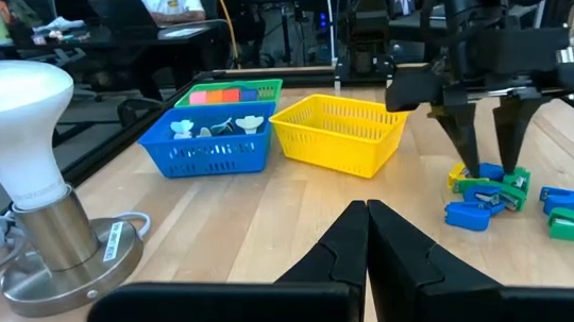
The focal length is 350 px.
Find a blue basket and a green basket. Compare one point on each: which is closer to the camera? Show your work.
Blue basket: at (233, 153), depth: about 41.1 cm
Green basket: at (268, 87), depth: about 58.7 cm
Compare the depths: 41.1 < 58.7
Answer: blue basket
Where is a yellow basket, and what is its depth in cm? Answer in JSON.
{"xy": [343, 125], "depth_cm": 51.9}
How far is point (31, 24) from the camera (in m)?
2.495
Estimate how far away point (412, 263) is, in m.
0.066
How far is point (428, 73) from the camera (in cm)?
31.4
